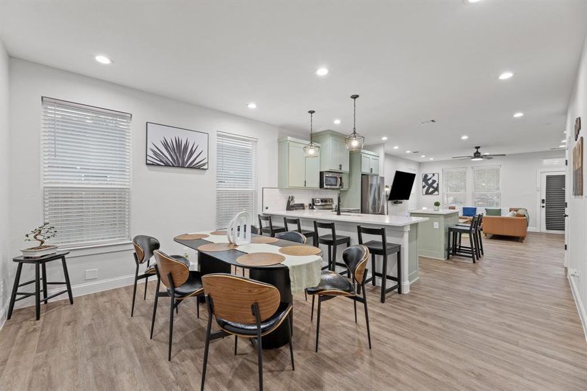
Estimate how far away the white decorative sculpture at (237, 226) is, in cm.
257.4
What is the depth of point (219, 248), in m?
2.418
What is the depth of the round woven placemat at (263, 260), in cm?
200.4
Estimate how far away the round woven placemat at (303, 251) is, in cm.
230.9
